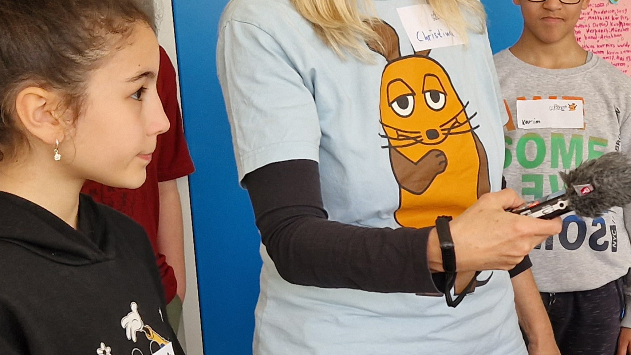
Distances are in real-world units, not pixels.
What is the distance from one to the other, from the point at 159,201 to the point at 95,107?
0.93m

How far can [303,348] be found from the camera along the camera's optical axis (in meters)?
1.11

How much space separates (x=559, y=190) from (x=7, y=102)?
4.11 ft

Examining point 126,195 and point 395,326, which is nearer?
point 395,326

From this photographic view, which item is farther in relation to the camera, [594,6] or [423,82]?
[594,6]

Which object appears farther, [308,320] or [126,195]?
[126,195]

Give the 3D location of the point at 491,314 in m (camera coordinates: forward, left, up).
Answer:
(1.18, -0.24, -0.19)

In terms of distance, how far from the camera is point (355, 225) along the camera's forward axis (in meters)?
1.02

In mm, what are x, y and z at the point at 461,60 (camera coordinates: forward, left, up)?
(1184, -204, 162)

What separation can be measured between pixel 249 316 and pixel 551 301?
73 cm

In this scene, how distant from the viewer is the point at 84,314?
0.93m

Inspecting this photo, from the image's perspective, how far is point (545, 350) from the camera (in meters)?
1.37

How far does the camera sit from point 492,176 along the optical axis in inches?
47.6

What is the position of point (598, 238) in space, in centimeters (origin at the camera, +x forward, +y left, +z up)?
(186, -62, -13)

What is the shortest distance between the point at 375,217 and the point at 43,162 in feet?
1.32

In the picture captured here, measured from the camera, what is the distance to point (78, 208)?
3.45 ft

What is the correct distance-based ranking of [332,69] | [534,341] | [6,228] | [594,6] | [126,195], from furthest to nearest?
[594,6] → [126,195] → [534,341] → [332,69] → [6,228]

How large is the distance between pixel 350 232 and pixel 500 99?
43cm

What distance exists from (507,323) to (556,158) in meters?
0.76

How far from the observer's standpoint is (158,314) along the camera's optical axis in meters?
1.07

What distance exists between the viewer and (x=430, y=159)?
3.69ft

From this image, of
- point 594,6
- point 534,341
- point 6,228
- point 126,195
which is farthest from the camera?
point 594,6

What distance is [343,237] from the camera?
963mm
